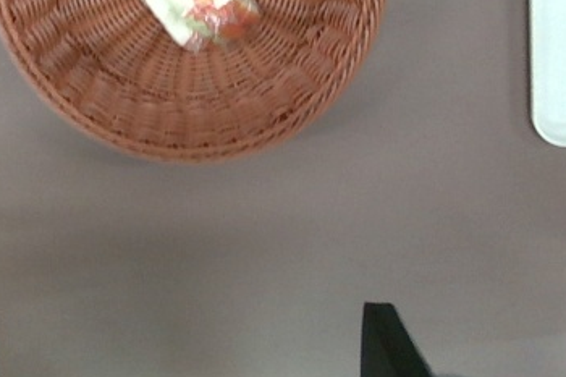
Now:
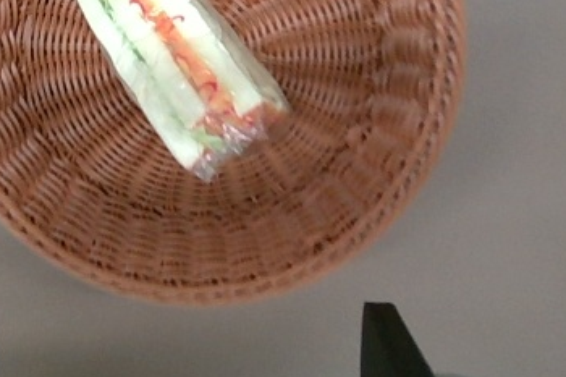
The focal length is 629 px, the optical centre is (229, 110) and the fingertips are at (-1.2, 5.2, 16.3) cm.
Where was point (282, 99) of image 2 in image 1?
[252, 2]
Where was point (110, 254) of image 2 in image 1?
[127, 126]
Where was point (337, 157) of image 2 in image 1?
[298, 51]
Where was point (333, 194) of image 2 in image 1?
[295, 79]
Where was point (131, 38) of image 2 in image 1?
out of view
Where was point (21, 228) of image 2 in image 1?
[60, 106]
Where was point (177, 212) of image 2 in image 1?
[176, 97]
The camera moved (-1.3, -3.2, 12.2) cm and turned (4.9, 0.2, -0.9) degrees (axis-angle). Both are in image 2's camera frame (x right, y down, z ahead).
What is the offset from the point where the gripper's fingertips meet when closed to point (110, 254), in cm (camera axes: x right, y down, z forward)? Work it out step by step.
In image 1: (127, 126)
Lens distortion: small
Corrected for the turn = (127, 126) rotated by (-4.9, -0.2, 0.9) degrees = (123, 178)
Shift in y = 178 - 254 = -76 px
Pixels from centre = 178 - 110 = 68 px
Depth = (focal length * move down - pixels from centre * move ahead) / shift = (629 * (-3.2) - 68 * 12.2) / (-76) = (-2012.8 - 829.6) / (-76) = -2842.4 / (-76) = 37.4 cm
Right of the camera = (x - centre x) * depth / focal length = (110 - 229) * 37.4 / 629 = -7.1 cm
Down from the camera = (y - centre y) * depth / focal length = (254 - 110) * 37.4 / 629 = 8.6 cm
Offset = (right, down, depth) - fingertips = (-7.1, 8.6, 37.4) - (-1.2, 5.2, 16.3) = (-5.9, 3.4, 21.1) cm
Between the fingers? no
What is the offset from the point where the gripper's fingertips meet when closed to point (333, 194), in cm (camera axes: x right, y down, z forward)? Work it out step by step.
In image 1: (295, 79)
Lens distortion: small
Corrected for the turn = (295, 79) rotated by (-4.9, -0.2, 0.9) degrees = (293, 134)
Shift in y = 134 - 194 = -60 px
Pixels from centre = 134 - 110 = 24 px
Depth = (focal length * move down - pixels from centre * move ahead) / shift = (629 * (-3.2) - 24 * 12.2) / (-60) = (-2012.8 - 292.8) / (-60) = -2305.6 / (-60) = 38.4 cm
Right of the camera = (x - centre x) * depth / focal length = (333 - 229) * 38.4 / 629 = 6.3 cm
Down from the camera = (y - centre y) * depth / focal length = (194 - 110) * 38.4 / 629 = 5.1 cm
Offset = (right, down, depth) - fingertips = (6.3, 5.1, 38.4) - (-1.2, 5.2, 16.3) = (7.5, -0.1, 22.1) cm
Between the fingers? no
